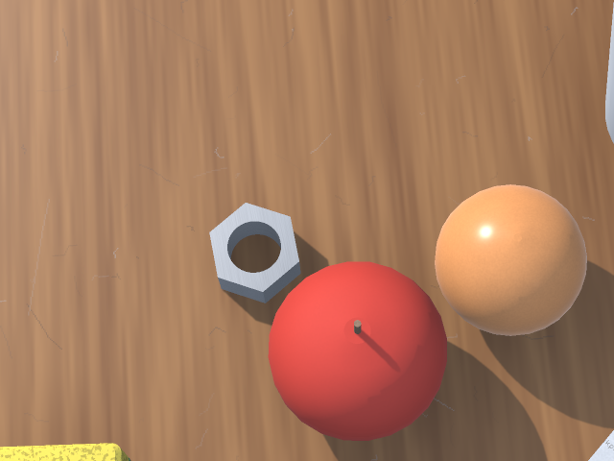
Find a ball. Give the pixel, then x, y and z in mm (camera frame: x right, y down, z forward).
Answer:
(510, 260), at (73, 11, 552)

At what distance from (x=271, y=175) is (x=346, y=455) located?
0.12 metres

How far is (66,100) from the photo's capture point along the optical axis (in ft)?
2.09

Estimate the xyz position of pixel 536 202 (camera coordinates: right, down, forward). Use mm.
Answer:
(84, -10, 563)

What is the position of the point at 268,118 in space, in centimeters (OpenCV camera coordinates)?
(-1.6, -4.6, 63.1)

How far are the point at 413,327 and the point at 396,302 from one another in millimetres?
11

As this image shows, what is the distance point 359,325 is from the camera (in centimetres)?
53.0

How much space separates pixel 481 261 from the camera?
55.5 centimetres

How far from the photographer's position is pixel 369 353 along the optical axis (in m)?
0.54

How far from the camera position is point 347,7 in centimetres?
64.5

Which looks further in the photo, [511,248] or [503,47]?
[503,47]

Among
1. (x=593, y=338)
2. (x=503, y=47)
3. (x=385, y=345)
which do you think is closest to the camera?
(x=385, y=345)

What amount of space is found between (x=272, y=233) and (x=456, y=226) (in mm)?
79

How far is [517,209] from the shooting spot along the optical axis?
559 millimetres

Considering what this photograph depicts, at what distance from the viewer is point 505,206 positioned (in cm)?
56.0

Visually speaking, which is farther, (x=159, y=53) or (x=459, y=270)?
(x=159, y=53)

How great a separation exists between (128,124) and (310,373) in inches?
5.90

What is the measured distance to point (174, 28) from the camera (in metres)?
0.65
